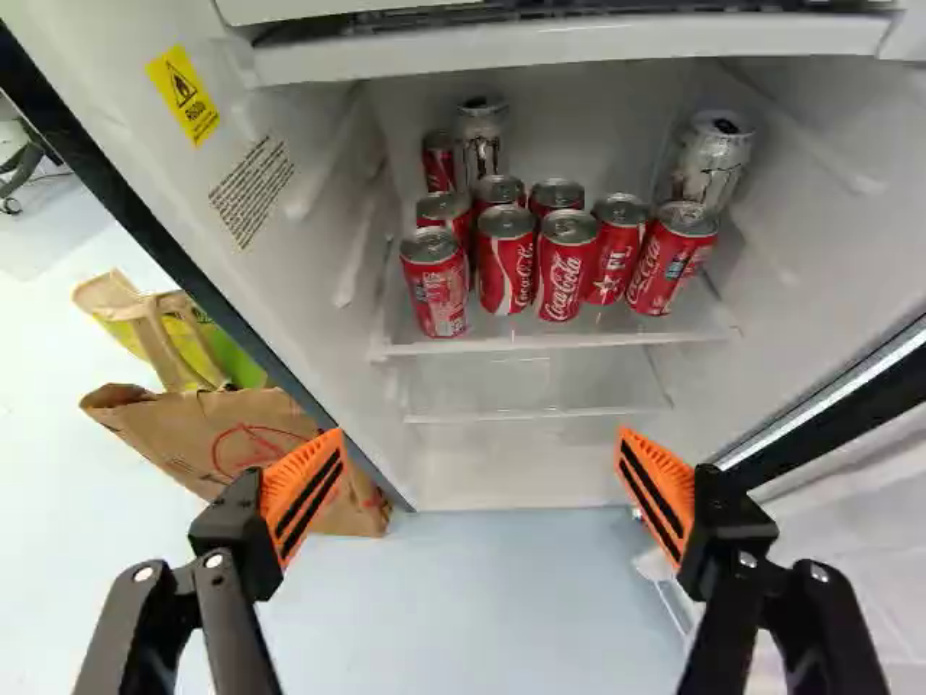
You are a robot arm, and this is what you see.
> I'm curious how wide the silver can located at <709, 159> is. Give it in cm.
6.3 cm.
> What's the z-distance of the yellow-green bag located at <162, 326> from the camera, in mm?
647 mm.
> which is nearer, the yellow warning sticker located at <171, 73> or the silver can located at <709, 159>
The yellow warning sticker.
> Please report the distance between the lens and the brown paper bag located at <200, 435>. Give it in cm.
48.8 cm.
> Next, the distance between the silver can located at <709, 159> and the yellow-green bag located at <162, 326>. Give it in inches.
34.7 in.
